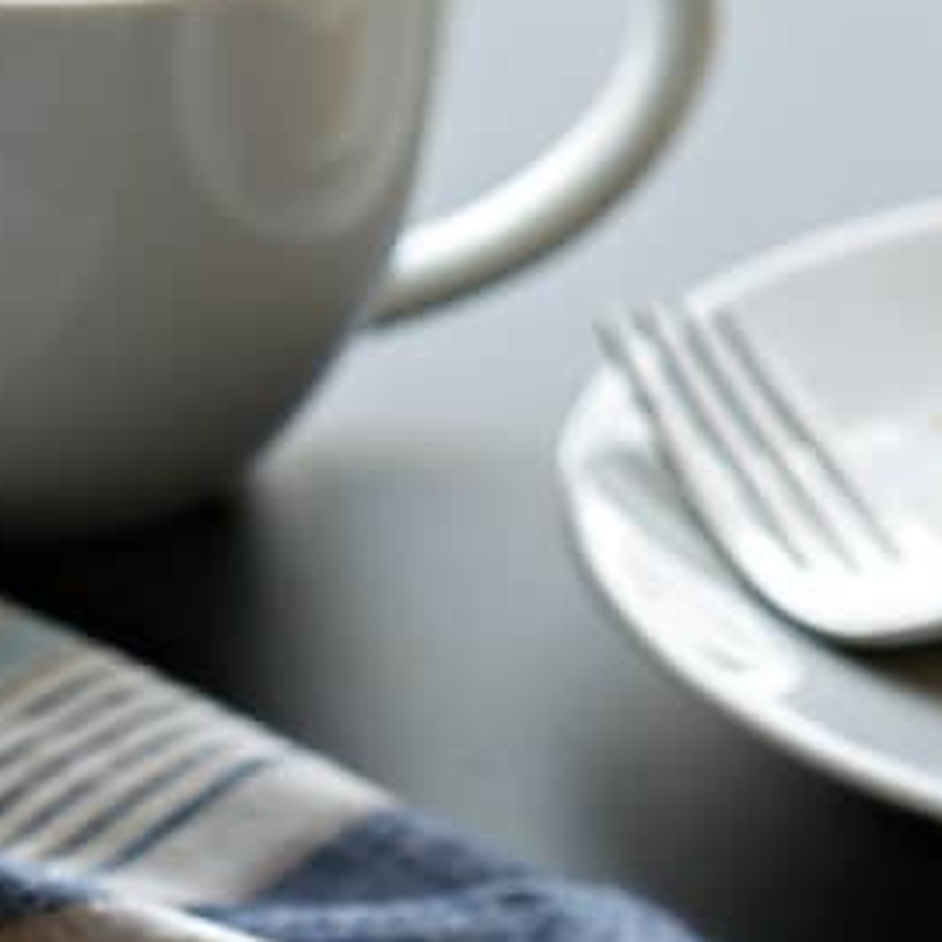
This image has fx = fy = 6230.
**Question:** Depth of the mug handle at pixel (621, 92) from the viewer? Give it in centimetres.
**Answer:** 80.5

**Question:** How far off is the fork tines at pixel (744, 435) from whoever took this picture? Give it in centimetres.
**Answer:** 76.7

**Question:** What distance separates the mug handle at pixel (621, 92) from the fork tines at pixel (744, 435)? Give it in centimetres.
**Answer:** 6.2

